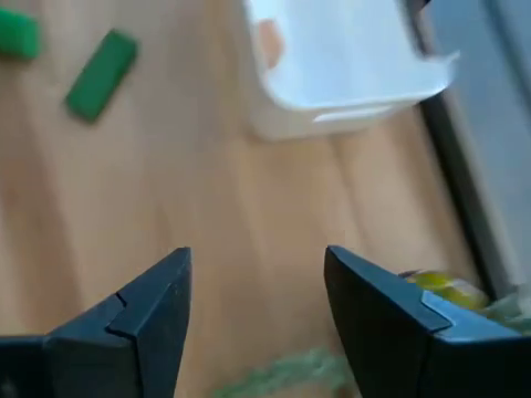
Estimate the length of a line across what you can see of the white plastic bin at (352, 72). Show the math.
Actual size ≈ 15.5 cm
Endpoints: (239, 69), (453, 69)
Size in pixels = 453 - 239 = 214 px
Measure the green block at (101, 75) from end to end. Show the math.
Actual size ≈ 7.5 cm
Endpoints: (77, 114), (127, 36)
Size in pixels = √((127 - 77)² + (114 - 36)²) = 93 px
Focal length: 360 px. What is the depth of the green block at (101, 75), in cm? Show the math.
Distance = focal length × actual size / size in pixels = 360 × 7.5 / 93 = 29.0 cm
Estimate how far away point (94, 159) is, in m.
0.277
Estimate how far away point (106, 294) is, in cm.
26.1
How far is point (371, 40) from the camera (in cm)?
32.4
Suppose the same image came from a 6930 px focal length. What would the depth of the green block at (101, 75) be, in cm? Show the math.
Distance = focal length × actual size / size in pixels = 6930 × 7.5 / 93 = 558.9 cm
